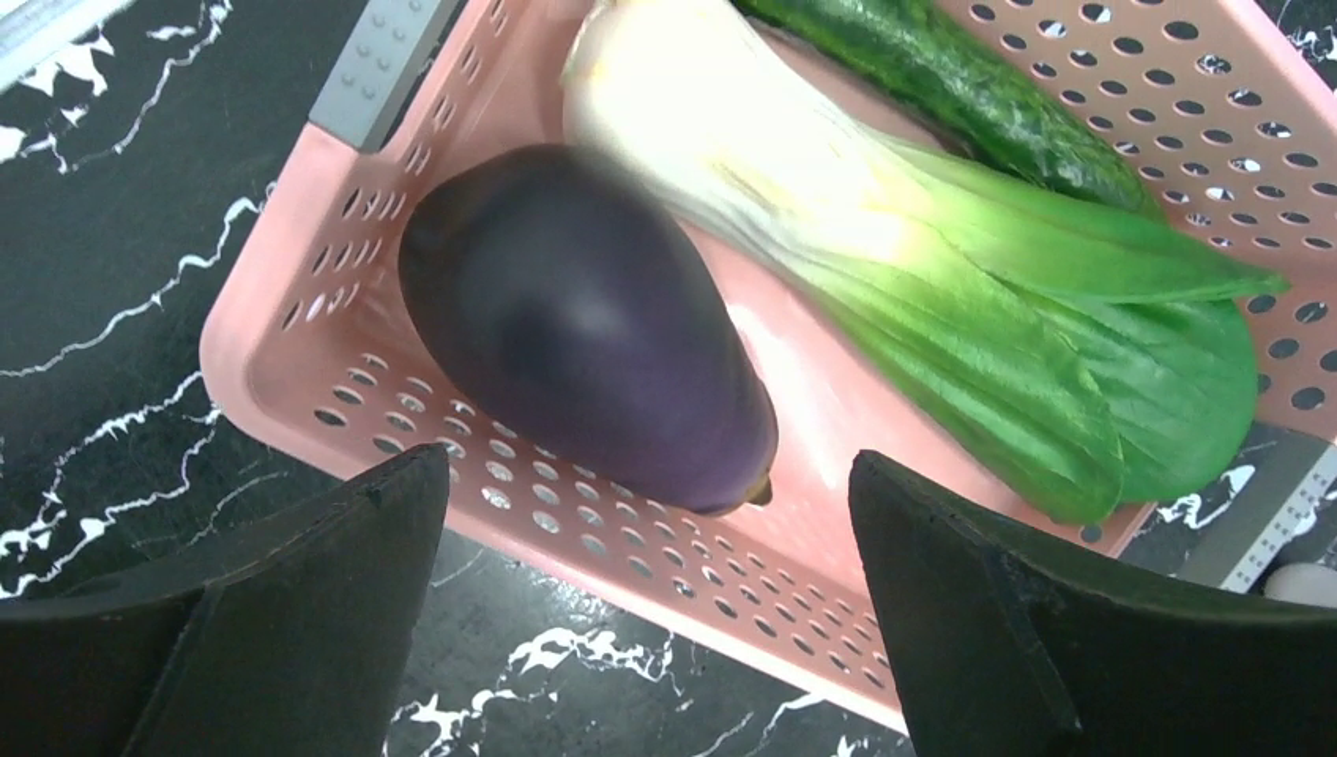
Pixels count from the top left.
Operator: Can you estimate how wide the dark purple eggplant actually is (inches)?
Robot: 2.8 in
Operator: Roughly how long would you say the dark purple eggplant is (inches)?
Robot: 4.2 in
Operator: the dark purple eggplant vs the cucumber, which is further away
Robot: The cucumber
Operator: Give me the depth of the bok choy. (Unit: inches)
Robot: 7.6 in
